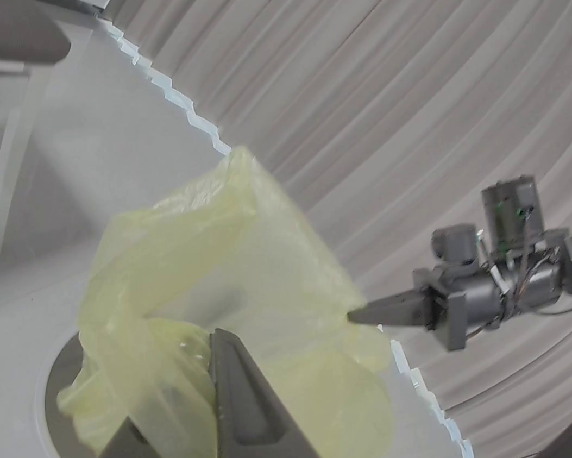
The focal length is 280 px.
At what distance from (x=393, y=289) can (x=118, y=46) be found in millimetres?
2139

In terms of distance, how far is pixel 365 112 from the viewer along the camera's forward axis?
1226 mm

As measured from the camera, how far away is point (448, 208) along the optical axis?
1.239 meters

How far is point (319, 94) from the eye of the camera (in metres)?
1.269

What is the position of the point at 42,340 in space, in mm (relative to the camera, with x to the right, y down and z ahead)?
(-403, 218, 360)

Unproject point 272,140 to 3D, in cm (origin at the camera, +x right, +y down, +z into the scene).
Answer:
(-5.4, -44.3, 139.3)

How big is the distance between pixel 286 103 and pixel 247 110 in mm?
200

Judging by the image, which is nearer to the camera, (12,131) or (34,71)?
(34,71)

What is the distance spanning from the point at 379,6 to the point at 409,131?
0.593 m

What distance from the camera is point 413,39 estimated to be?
108.8cm

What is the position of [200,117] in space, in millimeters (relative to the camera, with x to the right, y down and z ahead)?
(-459, -624, 1438)

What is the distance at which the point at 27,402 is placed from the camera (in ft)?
0.944

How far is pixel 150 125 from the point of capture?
41.50 inches

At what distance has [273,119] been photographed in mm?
1364

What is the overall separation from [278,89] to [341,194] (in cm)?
59.3

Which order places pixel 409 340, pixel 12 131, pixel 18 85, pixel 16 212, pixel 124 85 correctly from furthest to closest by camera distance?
pixel 409 340 → pixel 124 85 → pixel 16 212 → pixel 12 131 → pixel 18 85

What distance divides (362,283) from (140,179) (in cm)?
114.9

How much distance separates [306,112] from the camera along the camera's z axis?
1306 mm

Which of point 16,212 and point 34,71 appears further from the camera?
point 16,212

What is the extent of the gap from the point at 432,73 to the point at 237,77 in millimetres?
939

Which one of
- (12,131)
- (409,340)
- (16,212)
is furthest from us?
(409,340)

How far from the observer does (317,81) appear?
125.5 centimetres

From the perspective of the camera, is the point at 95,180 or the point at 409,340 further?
the point at 409,340
